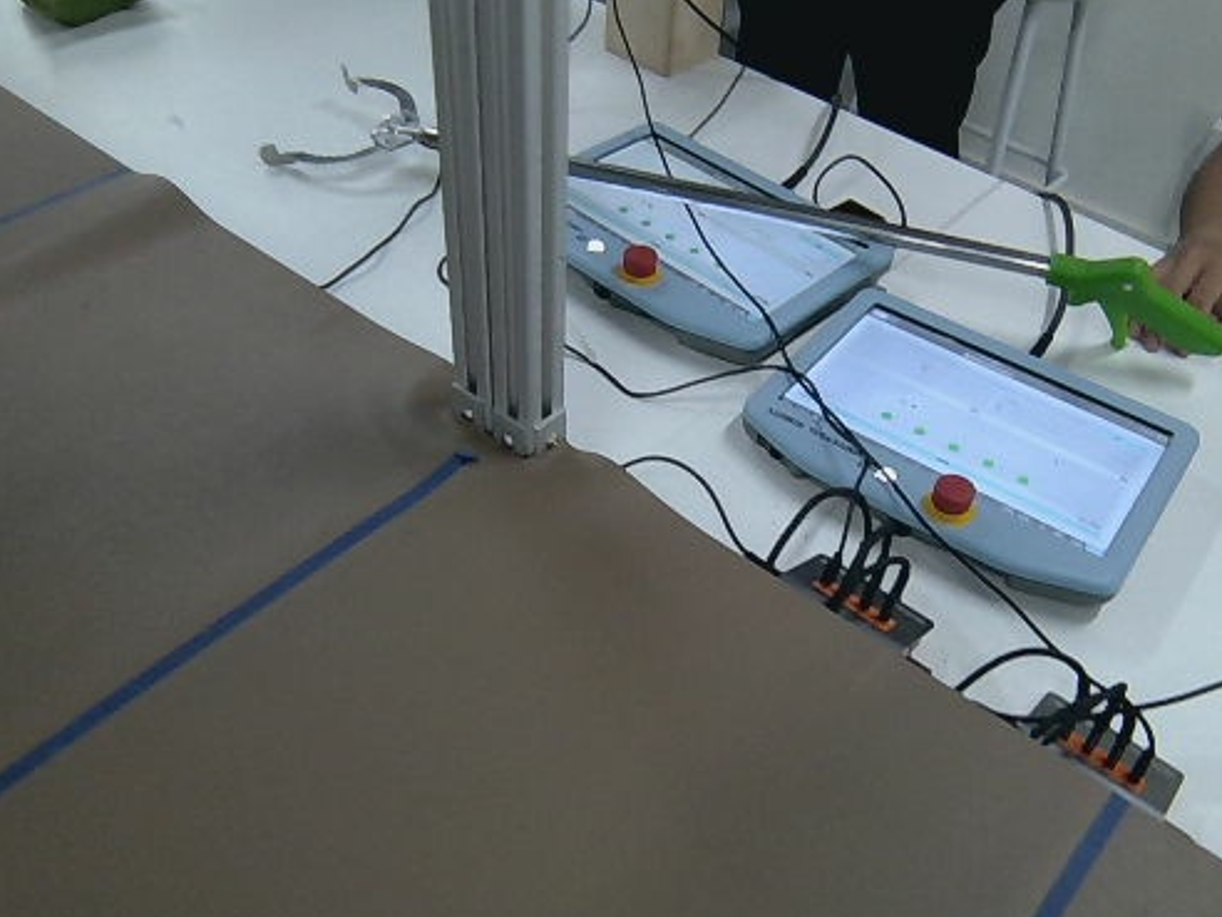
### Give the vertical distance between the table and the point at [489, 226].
14.5 cm

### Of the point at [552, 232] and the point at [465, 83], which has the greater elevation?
The point at [465, 83]

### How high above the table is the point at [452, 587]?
0.0 cm

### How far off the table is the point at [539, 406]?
3.9 cm

